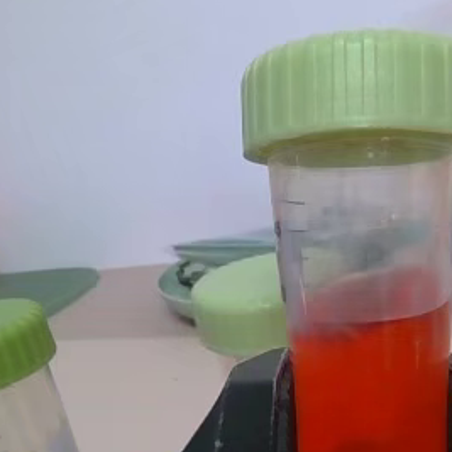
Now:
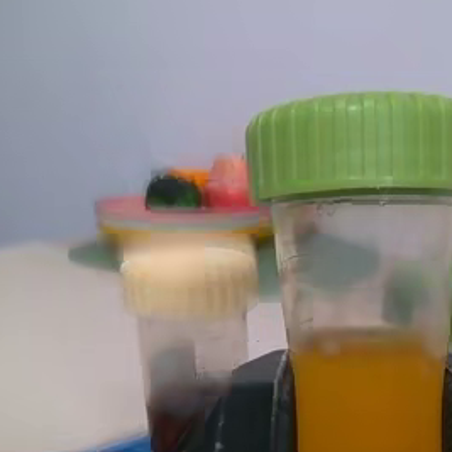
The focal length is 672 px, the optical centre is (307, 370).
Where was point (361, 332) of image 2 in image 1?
moved
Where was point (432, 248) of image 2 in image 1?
moved
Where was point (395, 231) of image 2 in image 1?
moved
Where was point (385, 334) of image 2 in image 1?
moved
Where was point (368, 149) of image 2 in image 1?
moved
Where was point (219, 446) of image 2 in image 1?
on the gripper
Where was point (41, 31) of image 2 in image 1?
out of view
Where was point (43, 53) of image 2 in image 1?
out of view
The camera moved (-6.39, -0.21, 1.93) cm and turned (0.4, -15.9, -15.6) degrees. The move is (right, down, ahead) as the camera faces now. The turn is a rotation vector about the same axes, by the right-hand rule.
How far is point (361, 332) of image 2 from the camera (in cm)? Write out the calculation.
Match in image 1: it moved, so can't triangulate
Estimated depth ~ 8.5 cm
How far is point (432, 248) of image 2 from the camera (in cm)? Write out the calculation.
Match in image 1: it moved, so can't triangulate
Estimated depth ~ 8.6 cm
